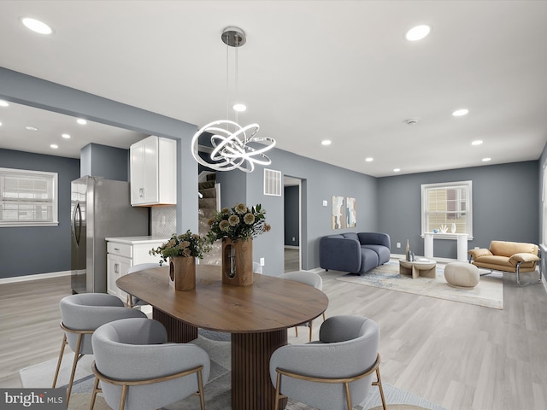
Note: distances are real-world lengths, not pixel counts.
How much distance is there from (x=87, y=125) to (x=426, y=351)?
16.1 ft

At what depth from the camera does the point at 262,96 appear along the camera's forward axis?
3.06m

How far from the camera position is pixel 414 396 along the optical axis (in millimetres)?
2020

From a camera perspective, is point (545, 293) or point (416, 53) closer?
point (416, 53)

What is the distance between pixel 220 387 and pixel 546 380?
246cm

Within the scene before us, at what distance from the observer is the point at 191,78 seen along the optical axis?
2.64 meters

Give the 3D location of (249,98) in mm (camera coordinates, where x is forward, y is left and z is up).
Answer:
(3102, 252, 1141)

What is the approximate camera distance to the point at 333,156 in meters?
6.08

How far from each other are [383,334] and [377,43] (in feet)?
9.01

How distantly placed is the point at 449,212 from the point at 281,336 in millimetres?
7587

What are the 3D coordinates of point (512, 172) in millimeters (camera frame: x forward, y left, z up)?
(6797, -5612, 753)

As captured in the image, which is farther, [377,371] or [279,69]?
[279,69]

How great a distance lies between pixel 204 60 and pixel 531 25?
2.27m

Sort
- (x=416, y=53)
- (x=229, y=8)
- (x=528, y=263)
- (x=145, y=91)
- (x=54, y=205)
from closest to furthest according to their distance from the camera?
(x=229, y=8) → (x=416, y=53) → (x=145, y=91) → (x=528, y=263) → (x=54, y=205)

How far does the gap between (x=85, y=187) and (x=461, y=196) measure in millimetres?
8378

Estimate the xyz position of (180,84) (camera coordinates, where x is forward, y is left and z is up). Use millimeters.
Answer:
(2779, 891, 1154)

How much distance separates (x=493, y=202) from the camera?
706cm

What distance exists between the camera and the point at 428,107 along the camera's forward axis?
3.35 m

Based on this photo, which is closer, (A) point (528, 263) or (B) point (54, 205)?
(A) point (528, 263)

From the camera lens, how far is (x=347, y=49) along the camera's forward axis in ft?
7.13

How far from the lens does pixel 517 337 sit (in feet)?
9.63

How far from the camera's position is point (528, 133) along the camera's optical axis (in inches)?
172

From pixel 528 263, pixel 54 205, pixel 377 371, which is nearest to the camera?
pixel 377 371
